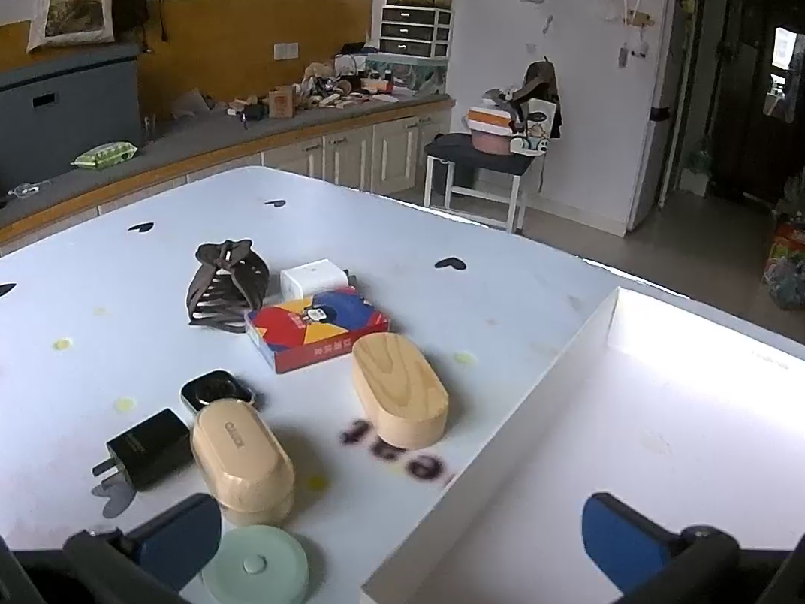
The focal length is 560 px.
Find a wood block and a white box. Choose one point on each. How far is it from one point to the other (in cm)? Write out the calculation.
Wood block: pixel (404, 399), depth ≈ 32.8 cm
White box: pixel (663, 409), depth ≈ 36.5 cm
Difference in the image plane ≈ 18.3 cm
Depth difference = 36.5 - 32.8 = 3.7 cm
Total distance = √(difference in the image plane² + depth difference²) = √(18.3² + 3.7²) = 18.7 cm
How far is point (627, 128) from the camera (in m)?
2.40
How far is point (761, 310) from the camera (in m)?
2.15
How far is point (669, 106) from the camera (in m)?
2.54
